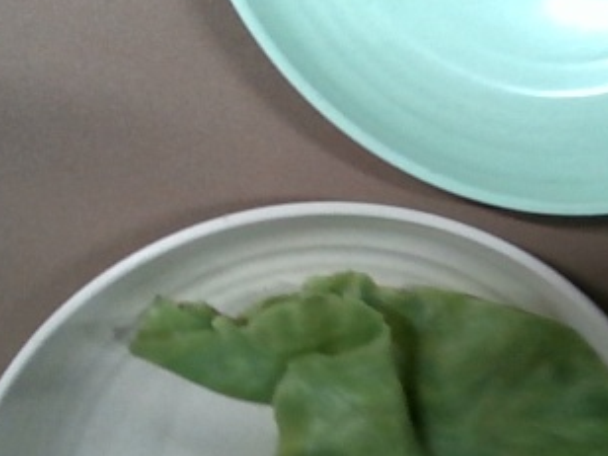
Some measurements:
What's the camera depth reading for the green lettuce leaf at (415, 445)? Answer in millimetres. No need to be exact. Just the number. 209
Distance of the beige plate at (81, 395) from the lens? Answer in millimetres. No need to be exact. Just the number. 215
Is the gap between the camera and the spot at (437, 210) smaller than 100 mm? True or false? False
